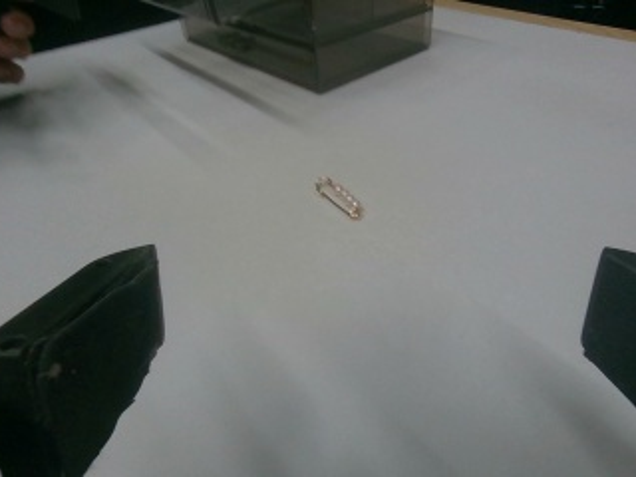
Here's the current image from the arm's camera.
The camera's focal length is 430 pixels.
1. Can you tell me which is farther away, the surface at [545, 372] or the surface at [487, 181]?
surface at [487, 181]
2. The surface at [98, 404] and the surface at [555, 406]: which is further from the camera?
surface at [555, 406]
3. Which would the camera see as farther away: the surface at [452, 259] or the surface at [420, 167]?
surface at [420, 167]
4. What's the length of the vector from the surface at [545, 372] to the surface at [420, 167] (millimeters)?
136
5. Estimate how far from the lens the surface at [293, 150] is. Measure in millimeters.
280
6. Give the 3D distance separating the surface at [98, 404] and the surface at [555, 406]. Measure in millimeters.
138
